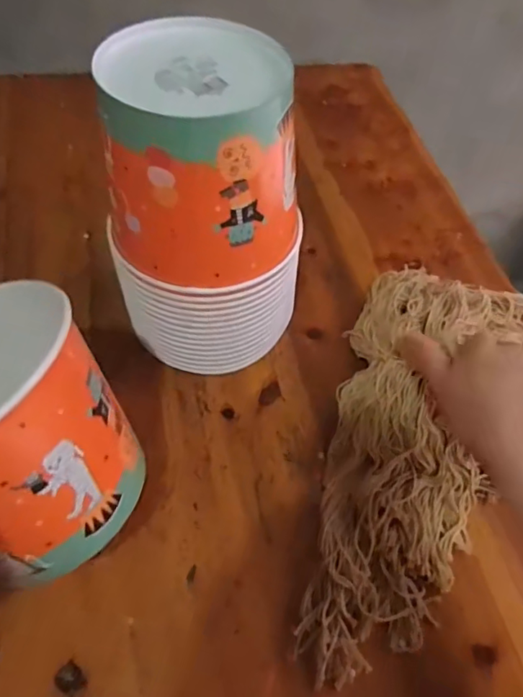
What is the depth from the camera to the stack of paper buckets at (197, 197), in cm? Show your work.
Opposite edges: (190, 18), (212, 375)
Physical span across the view ≈ 29.6 cm
Span in the image = √((212 - 190)² + (375 - 18)²) = 358 px
Focal length ≈ 540 px
Depth = focal length × physical span / span in the image = 540 × 29.6 / 358 = 44.6 cm
